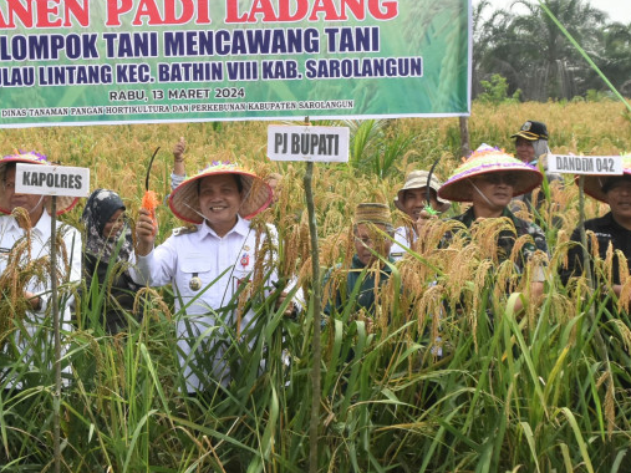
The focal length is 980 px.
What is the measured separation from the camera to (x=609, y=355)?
10.1 ft

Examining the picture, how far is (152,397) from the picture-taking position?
2.92 meters

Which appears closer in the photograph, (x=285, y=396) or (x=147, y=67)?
(x=285, y=396)

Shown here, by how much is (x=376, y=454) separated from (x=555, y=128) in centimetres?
1173

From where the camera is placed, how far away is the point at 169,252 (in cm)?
412

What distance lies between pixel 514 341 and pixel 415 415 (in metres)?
0.38

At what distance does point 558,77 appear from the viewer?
1563 inches

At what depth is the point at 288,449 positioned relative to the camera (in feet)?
9.58

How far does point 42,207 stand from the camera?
3.60m

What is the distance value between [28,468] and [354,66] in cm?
424

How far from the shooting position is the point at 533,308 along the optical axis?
2906mm

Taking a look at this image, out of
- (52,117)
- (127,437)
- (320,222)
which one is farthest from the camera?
(52,117)

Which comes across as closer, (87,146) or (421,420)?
(421,420)

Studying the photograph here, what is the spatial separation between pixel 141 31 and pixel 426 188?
2.48 meters

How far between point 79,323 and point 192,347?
0.37 m

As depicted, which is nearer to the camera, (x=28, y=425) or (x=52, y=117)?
(x=28, y=425)

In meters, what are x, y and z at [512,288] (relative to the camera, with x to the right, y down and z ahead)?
(0.60, 0.15, 3.13)

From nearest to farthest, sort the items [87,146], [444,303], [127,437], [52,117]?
[127,437] → [444,303] → [52,117] → [87,146]

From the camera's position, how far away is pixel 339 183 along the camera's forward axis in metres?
6.03

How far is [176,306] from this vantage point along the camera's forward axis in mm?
3862

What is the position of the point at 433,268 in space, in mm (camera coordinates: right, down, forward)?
(371, 96, 3183)

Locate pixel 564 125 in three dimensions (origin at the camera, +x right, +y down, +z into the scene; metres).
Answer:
(3.65, -1.66, 14.70)

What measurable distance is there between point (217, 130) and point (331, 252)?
724 centimetres
